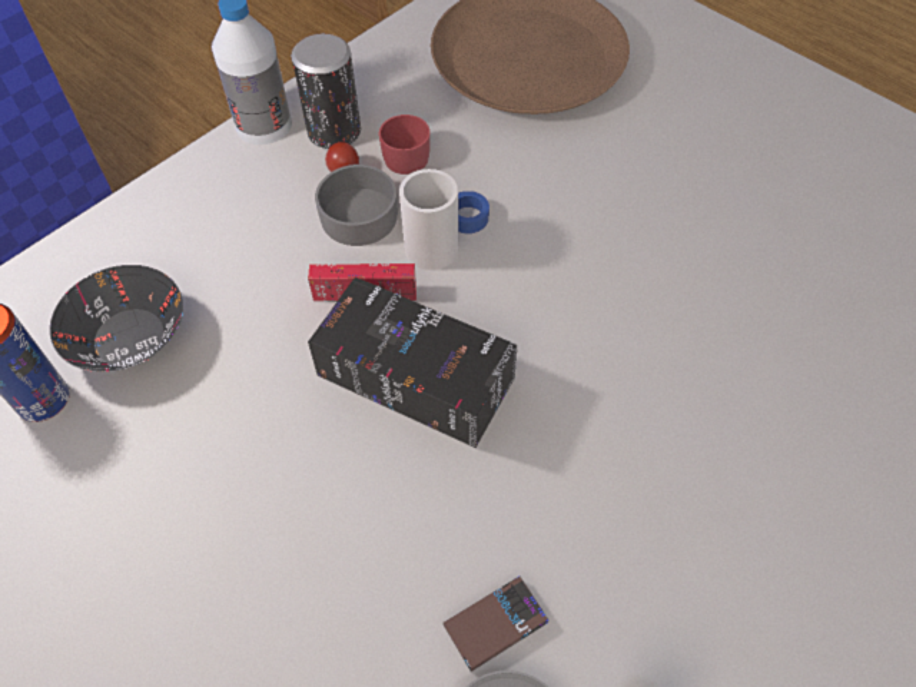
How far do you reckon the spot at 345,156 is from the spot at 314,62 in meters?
0.108

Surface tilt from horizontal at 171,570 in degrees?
0

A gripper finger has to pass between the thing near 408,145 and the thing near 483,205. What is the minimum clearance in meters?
0.066

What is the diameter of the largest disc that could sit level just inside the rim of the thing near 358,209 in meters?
0.084

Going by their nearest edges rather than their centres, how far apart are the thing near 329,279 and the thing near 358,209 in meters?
0.055

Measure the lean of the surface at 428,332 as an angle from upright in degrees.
90

